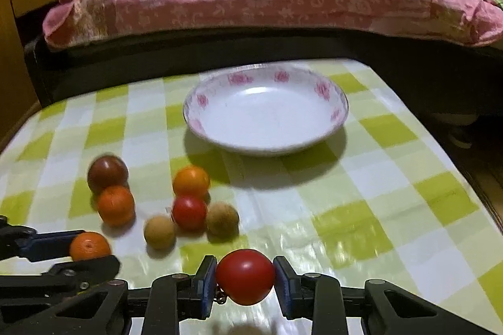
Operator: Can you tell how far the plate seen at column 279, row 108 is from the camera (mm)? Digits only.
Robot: 340
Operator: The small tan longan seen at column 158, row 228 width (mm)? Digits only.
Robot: 25
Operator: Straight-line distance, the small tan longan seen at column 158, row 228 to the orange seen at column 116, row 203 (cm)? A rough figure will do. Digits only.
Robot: 5
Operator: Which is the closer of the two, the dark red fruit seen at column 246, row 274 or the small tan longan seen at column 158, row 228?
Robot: dark red fruit
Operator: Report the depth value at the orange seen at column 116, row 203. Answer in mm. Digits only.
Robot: 229
